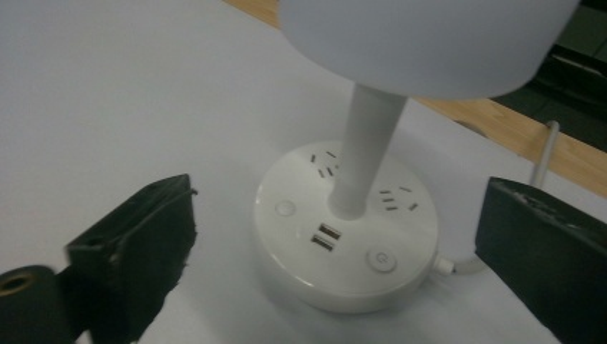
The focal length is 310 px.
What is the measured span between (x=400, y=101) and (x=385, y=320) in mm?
128

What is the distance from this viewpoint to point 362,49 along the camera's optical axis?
0.09m

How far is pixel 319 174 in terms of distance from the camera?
0.21 meters

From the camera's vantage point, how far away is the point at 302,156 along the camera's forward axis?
0.22 meters

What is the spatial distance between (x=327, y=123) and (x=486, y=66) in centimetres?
20.3

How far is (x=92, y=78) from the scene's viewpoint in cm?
30.9

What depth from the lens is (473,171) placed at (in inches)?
10.39

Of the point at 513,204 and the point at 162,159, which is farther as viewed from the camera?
the point at 162,159

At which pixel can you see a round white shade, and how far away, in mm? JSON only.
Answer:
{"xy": [430, 43], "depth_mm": 84}

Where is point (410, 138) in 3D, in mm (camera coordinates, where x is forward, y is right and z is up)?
(284, 98, 30)

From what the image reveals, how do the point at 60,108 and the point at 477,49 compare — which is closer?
the point at 477,49

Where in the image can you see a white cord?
(458,265)

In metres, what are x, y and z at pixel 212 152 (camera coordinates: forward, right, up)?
(0.257, -0.075, 0.016)

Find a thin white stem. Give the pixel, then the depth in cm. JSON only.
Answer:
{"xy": [365, 146], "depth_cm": 14.6}

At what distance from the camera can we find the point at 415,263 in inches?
6.86

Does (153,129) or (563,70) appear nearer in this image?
(153,129)

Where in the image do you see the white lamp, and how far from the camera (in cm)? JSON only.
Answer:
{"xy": [358, 208], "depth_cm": 18.3}

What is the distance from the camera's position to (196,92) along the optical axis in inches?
12.00

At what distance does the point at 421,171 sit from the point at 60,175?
11.13 inches

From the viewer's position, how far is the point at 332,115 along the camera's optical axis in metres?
0.30

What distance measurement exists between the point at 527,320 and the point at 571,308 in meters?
0.16
